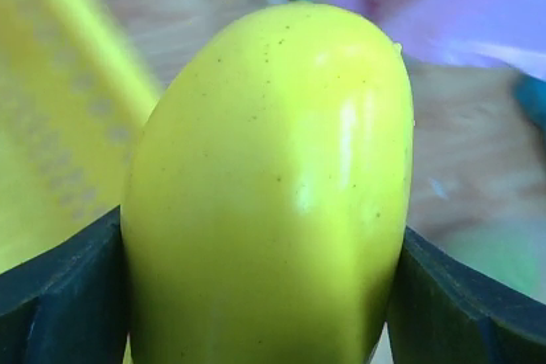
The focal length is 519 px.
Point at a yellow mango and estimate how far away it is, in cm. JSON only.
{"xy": [268, 232], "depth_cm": 9.6}
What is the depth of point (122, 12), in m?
0.494
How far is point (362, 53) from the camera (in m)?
0.105
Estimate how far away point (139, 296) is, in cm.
11.5
